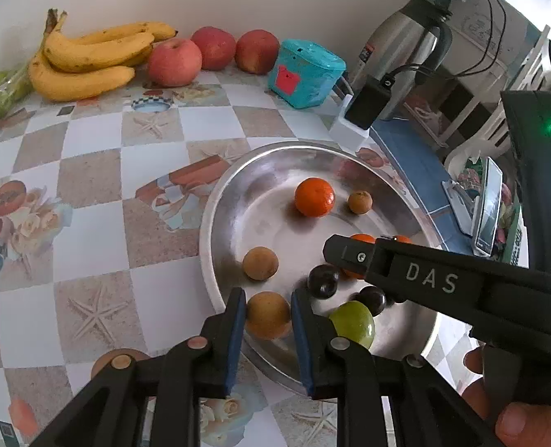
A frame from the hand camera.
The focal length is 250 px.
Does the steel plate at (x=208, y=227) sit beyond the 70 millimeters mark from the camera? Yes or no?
yes

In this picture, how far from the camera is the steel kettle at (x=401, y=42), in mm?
321

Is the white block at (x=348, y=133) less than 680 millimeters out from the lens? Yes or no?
yes

